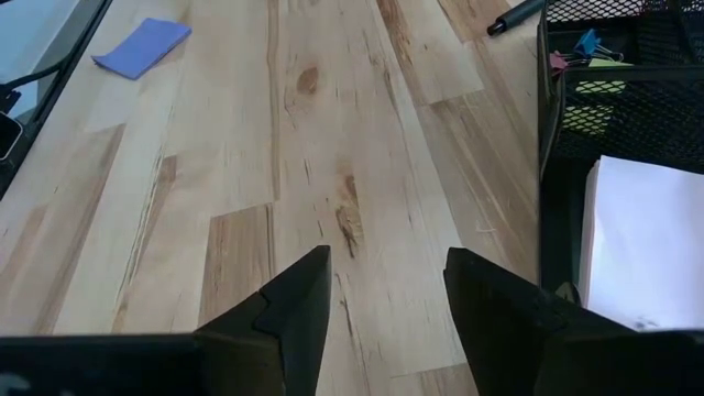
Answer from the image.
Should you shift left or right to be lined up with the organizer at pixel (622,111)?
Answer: right
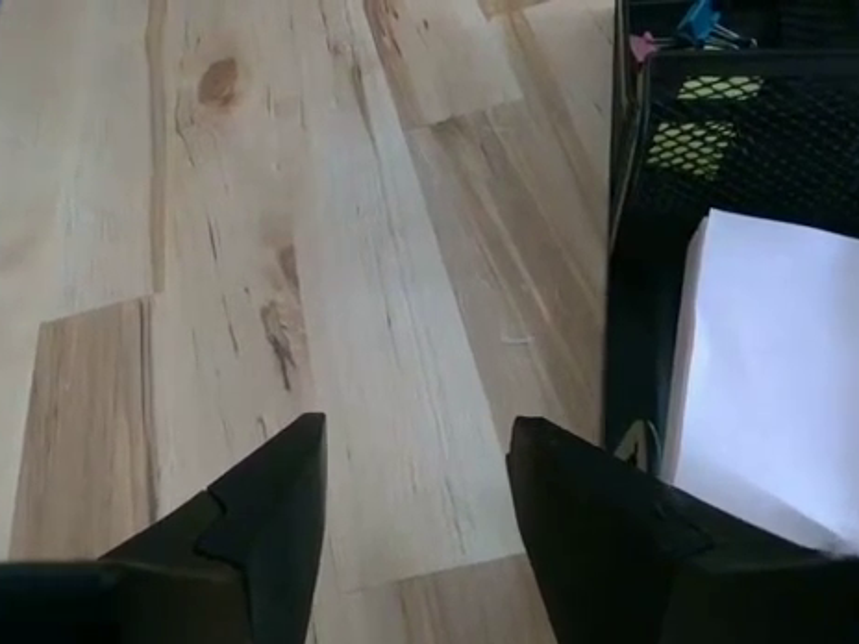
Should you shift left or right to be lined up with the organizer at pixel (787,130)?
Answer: right
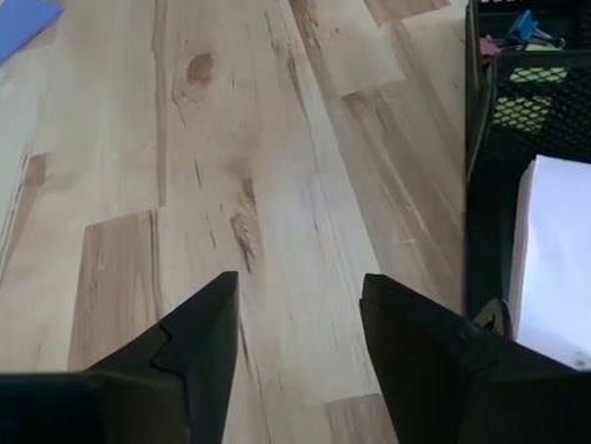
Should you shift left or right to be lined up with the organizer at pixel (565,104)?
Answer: right
